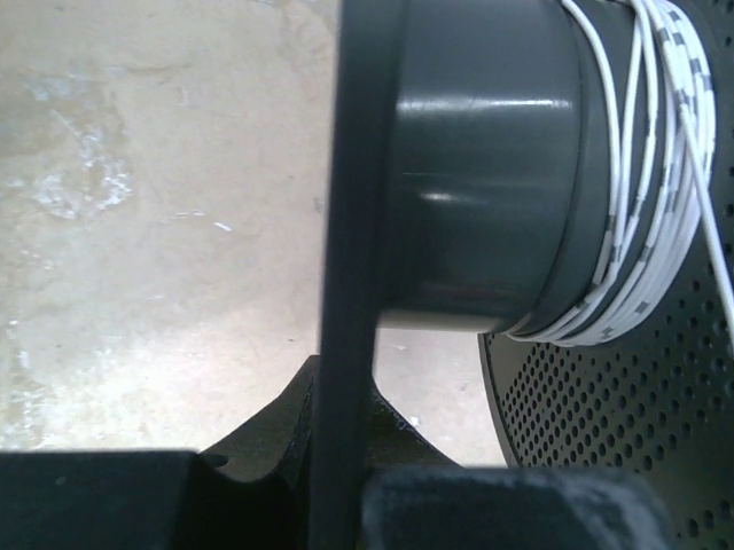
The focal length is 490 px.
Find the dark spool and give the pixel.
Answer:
[478,160]

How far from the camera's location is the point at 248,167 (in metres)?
0.271

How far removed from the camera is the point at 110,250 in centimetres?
25.6

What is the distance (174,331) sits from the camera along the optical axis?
0.262 m

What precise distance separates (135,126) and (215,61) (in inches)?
2.19

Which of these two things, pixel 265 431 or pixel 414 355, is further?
pixel 414 355

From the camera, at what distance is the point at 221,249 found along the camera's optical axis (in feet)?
0.879

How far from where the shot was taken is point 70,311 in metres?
0.252

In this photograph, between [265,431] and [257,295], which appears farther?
[257,295]

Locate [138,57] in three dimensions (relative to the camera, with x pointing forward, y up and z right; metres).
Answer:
(0.260, 0.115, -0.122)

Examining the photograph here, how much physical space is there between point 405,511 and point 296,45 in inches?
11.38

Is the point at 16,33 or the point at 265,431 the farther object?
the point at 16,33

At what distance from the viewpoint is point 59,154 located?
251mm

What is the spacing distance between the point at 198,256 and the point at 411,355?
132 millimetres

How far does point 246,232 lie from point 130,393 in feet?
0.345

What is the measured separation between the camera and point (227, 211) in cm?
26.9

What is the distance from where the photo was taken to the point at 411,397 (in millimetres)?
289

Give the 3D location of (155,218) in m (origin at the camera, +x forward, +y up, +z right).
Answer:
(0.261, 0.030, -0.113)
